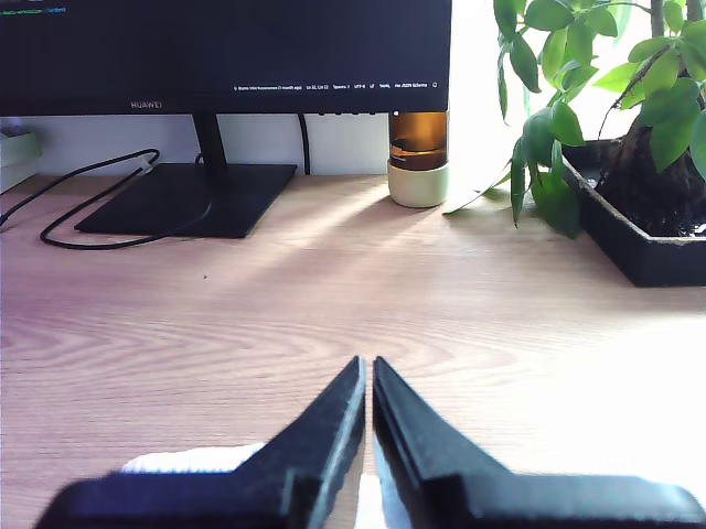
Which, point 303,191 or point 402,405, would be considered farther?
point 303,191

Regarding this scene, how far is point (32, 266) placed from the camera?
0.442 m

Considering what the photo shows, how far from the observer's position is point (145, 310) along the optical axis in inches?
14.69

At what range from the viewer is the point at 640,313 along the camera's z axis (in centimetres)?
33.4

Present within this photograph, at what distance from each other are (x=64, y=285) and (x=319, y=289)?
0.212 m

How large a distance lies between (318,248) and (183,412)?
0.193 m

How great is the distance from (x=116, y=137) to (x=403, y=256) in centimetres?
41.4

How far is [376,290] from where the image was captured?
0.376m

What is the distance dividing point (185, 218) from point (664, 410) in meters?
0.418

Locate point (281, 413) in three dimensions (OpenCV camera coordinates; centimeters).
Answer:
(-4.4, 8.2, 27.8)

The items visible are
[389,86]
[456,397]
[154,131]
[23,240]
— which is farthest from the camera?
[154,131]

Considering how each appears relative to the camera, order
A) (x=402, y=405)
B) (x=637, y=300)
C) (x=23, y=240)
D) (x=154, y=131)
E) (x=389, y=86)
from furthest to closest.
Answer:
1. (x=154, y=131)
2. (x=23, y=240)
3. (x=389, y=86)
4. (x=637, y=300)
5. (x=402, y=405)

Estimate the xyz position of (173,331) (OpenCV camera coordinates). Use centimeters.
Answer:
(-13.0, 4.5, 34.9)

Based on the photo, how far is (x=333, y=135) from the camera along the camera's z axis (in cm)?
57.8

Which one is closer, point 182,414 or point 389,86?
point 182,414

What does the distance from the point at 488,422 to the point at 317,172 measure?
1.348 feet

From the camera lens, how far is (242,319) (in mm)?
356

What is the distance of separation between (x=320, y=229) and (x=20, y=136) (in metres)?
0.402

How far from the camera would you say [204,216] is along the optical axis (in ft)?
1.613

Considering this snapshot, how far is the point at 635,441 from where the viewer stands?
24.8 cm

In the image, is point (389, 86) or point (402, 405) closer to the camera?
point (402, 405)

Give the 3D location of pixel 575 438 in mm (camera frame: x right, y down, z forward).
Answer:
(108, 86, 252)

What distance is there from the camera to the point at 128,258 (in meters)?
0.443
